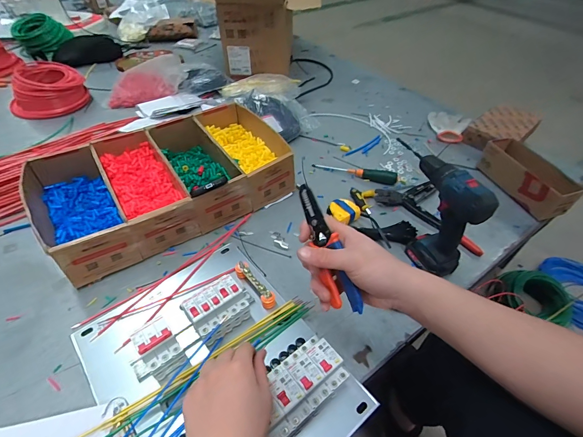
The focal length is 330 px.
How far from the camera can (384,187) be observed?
871mm

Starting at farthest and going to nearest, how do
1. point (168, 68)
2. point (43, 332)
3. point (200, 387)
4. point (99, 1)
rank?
point (99, 1) > point (168, 68) > point (43, 332) > point (200, 387)

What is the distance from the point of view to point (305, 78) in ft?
4.42

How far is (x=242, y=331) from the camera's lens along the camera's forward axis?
57.1 centimetres

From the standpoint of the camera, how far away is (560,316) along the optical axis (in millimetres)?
945

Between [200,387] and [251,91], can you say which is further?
[251,91]

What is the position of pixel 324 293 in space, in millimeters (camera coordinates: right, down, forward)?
(40, 91, 394)

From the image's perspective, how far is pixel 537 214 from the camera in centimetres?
88.2

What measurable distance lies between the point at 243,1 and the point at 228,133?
0.54 meters

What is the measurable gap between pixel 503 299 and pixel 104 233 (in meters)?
1.22

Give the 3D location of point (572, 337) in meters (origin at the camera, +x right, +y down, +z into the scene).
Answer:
(0.306, 0.130, 0.354)

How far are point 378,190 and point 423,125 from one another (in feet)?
1.53

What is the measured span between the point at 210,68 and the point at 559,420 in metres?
1.42

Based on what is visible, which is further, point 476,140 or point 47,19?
point 47,19

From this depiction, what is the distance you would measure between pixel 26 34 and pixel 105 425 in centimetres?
177.0

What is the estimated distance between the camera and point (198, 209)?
27.13 inches

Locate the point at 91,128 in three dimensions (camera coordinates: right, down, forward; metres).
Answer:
(-0.623, -0.282, 1.015)

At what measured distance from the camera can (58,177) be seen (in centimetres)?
76.6

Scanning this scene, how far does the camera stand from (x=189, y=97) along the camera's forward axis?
45.77 inches

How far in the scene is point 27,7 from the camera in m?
1.89

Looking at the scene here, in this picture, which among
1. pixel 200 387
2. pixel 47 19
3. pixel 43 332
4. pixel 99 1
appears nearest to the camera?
pixel 200 387

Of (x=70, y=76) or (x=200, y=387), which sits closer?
(x=200, y=387)

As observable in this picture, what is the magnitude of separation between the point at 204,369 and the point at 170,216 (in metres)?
0.34
